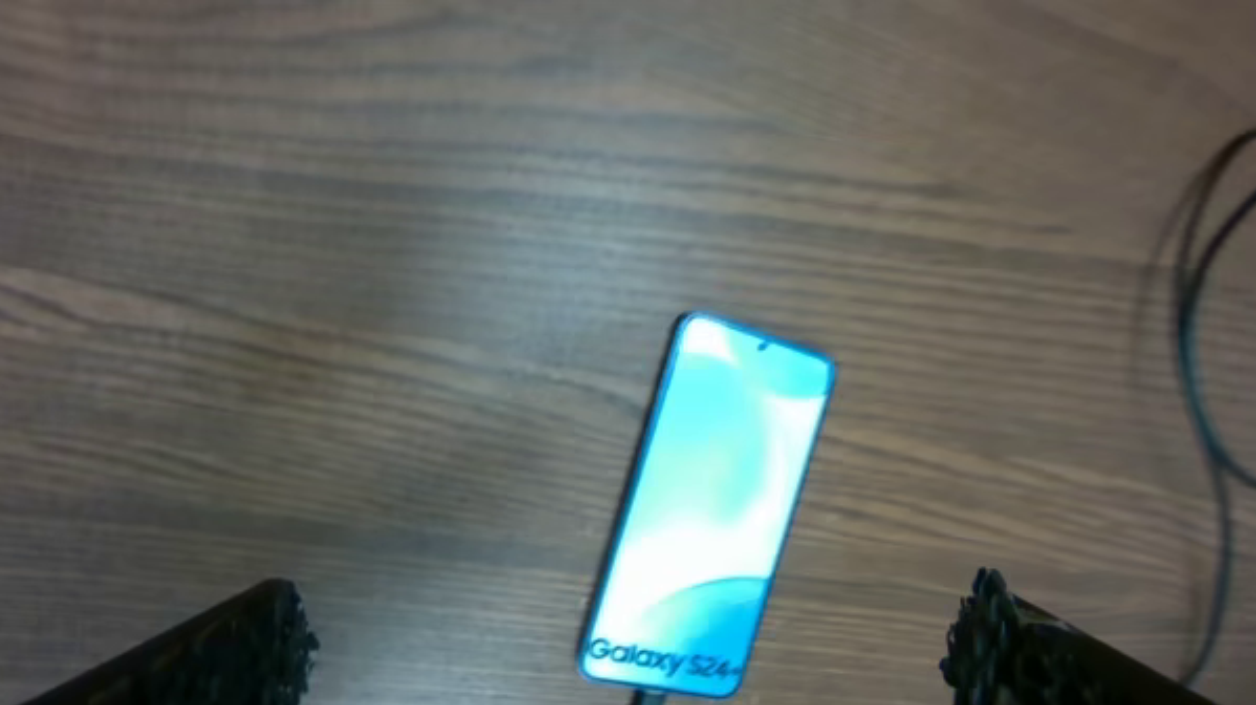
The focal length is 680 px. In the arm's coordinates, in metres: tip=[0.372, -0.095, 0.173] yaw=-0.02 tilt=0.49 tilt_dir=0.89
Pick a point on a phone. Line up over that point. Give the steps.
Phone: at (747, 385)
Where the gripper would land: (495, 431)
Offset right in the image ≈ 0.104 m
Offset up in the image ≈ 0.017 m
Image right, in the arm's axes = (cos(yaw), sin(yaw)) = (cos(-0.02), sin(-0.02)) = (1.000, -0.020)
Image up, in the arm's axes = (-sin(yaw), cos(yaw)) = (0.020, 1.000)
Move = offset right * image right + offset up * image up = 0.104 * (1.000, -0.020) + 0.017 * (0.020, 1.000) = (0.104, 0.015) m
New position = tip + move = (0.372, -0.095) + (0.104, 0.015) = (0.476, -0.080) m
Distance to move = sqrt(0.104^2 + 0.015^2) = 0.105 m
Lined up already (within 0.02 m)? 0.105 >= 0.02, so no
